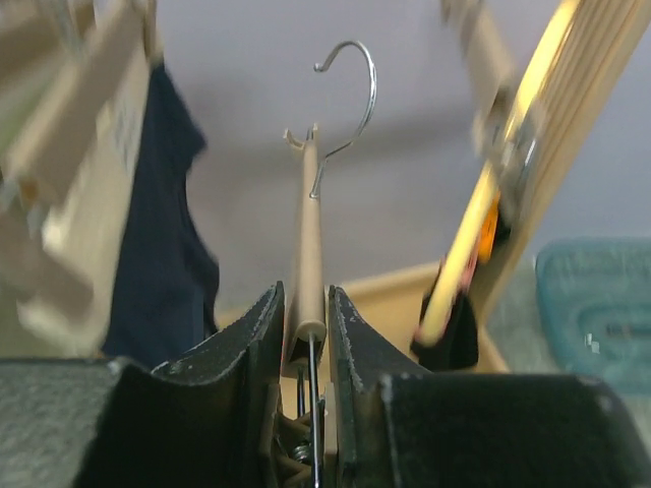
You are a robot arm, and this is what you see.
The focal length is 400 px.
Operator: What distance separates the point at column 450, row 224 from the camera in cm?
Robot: 65.4 cm.
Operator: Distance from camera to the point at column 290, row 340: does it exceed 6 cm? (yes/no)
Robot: Yes.
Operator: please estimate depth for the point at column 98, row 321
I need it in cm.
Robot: 17.5 cm.
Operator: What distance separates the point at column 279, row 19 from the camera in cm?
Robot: 39.2 cm.
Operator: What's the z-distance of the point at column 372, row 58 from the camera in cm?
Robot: 43.7 cm.
